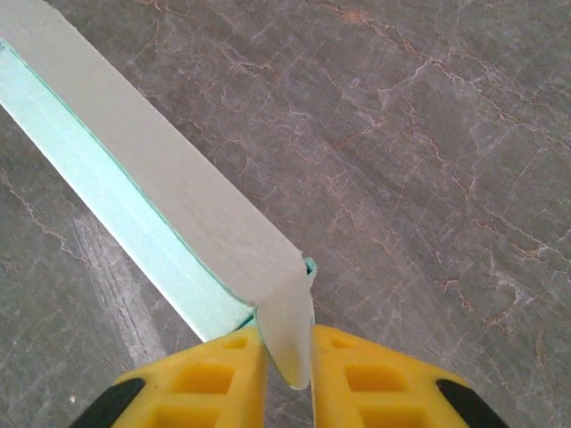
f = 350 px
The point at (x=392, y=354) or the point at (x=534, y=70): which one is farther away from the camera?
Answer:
point at (x=534, y=70)
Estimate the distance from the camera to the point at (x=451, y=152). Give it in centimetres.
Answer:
22.2
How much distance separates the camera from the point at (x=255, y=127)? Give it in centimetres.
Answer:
23.5
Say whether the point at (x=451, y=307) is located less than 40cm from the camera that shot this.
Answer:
Yes.
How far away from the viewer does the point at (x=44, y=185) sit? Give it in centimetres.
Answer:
23.7
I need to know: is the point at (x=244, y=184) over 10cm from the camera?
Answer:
Yes.
